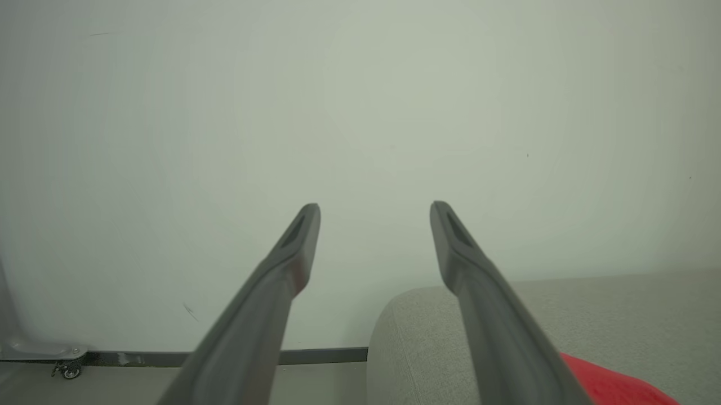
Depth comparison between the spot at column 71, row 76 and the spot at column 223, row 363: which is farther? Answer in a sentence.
The spot at column 71, row 76 is the farther one.

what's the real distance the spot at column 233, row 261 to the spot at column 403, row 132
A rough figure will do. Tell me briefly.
Just about 543mm.

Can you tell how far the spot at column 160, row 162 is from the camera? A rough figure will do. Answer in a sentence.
The spot at column 160, row 162 sits about 652mm away.

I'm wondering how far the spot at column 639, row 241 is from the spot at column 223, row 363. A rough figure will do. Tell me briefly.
Close to 1108mm.

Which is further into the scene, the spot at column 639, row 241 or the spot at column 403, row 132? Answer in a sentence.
The more distant is the spot at column 639, row 241.

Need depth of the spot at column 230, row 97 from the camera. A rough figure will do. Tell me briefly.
616mm from the camera.

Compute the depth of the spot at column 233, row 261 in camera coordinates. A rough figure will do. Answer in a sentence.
It's roughly 731mm from the lens.

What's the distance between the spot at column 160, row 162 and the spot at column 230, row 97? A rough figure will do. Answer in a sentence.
The distance is about 234mm.

